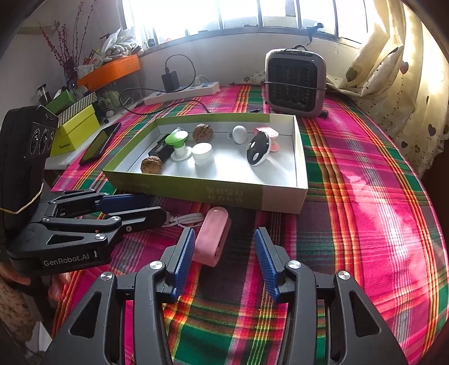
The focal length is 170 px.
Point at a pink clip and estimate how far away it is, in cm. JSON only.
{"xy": [212, 239], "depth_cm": 12.4}
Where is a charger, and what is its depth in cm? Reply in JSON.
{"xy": [171, 82], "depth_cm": 45.6}
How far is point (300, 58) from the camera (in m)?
0.209
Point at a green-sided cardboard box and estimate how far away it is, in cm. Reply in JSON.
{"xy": [196, 191], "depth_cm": 16.3}
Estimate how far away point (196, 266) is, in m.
0.132
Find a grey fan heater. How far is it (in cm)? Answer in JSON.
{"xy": [295, 81], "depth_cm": 24.5}
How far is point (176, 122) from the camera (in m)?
0.275
